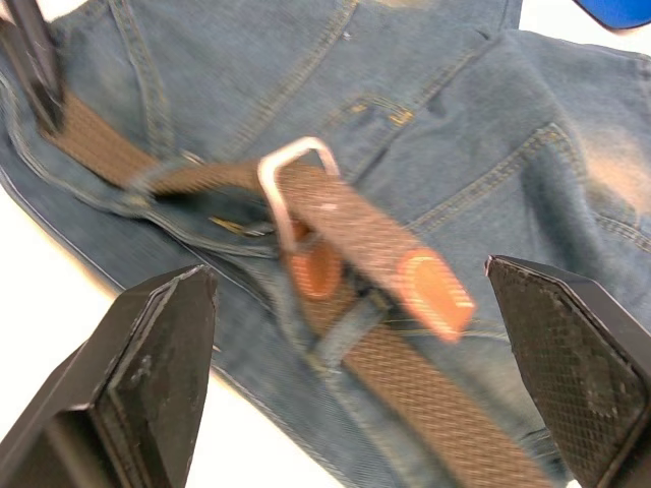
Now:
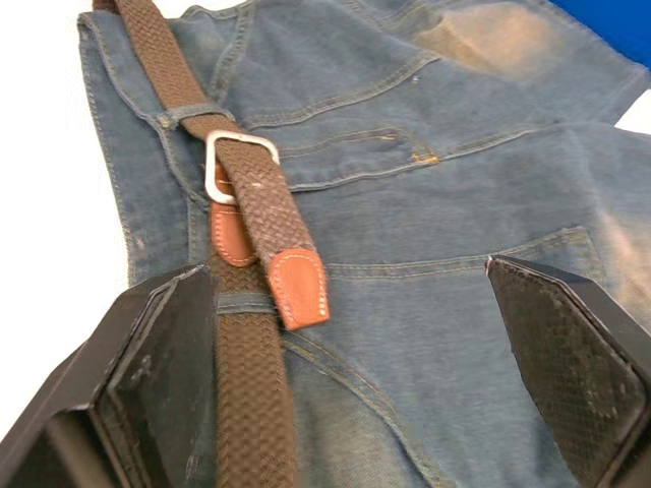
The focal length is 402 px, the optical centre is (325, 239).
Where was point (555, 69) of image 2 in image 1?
out of view
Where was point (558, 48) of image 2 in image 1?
out of view
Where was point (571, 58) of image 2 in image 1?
out of view
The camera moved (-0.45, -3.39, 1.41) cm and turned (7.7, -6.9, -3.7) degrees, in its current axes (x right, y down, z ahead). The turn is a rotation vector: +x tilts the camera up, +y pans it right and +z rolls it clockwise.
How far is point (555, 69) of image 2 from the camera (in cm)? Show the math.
Match in image 1: out of view, so can't triangulate
Depth ≈ 40.7 cm
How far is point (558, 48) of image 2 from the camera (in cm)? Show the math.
Match in image 1: out of view, so can't triangulate
Depth ≈ 43.0 cm
